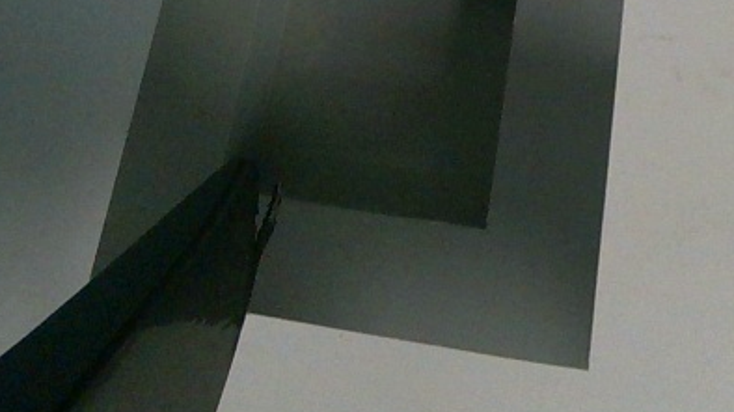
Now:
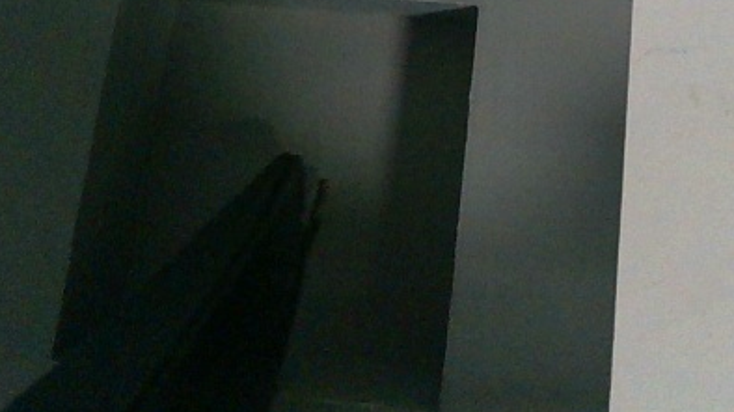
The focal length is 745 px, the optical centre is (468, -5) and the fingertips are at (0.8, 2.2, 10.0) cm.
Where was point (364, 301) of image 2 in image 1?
[432, 162]
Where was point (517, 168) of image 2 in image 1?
[547, 67]
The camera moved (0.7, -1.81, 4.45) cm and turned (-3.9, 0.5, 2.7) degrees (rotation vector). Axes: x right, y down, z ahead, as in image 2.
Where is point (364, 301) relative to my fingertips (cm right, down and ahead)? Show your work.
Same point in image 1: (432, 162)
Lens distortion: small
Without the rotation = (432, 162) rotated by (3.9, -0.5, -2.7) degrees = (433, 111)
Shift in y = 111 - 301 = -190 px
Pixels from centre = 111 - (-5) = 116 px
Depth = (focal length * move down - pixels from centre * move ahead) / shift = (745 * (-1.81) - 116 * 4.45) / (-190) = (-1348.45 - 516.2) / (-190) = -1864.65 / (-190) = 9.8 cm
Right of the camera = (x - centre x) * depth / focal length = (364 - 468) * 9.8 / 745 = -1.4 cm
Down from the camera = (y - centre y) * depth / focal length = (301 - (-5)) * 9.8 / 745 = 4.0 cm
Offset = (right, down, depth) - fingertips = (-1.4, 4.0, 9.8) - (0.8, 2.2, 10.0) = (-2.2, 1.8, -0.2) cm
Would the fingertips close on that exact spot? maybe
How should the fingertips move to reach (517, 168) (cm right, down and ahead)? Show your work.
Same point in image 1: (547, 67)
Lens distortion: small
Without the rotation = (547, 67) rotated by (3.9, -0.5, -2.7) degrees = (542, 12)
Shift in y = 12 - 168 = -156 px
Pixels from centre = 12 - (-5) = 17 px
Depth = (focal length * move down - pixels from centre * move ahead) / shift = (745 * (-1.81) - 17 * 4.45) / (-156) = (-1348.45 - 75.65) / (-156) = -1424.1 / (-156) = 9.1 cm
Right of the camera = (x - centre x) * depth / focal length = (517 - 468) * 9.1 / 745 = 0.6 cm
Down from the camera = (y - centre y) * depth / focal length = (168 - (-5)) * 9.1 / 745 = 2.1 cm
Offset = (right, down, depth) - fingertips = (0.6, 2.1, 9.1) - (0.8, 2.2, 10.0) = (-0.2, -0.1, -0.9) cm
Would the fingertips close on that exact spot? yes
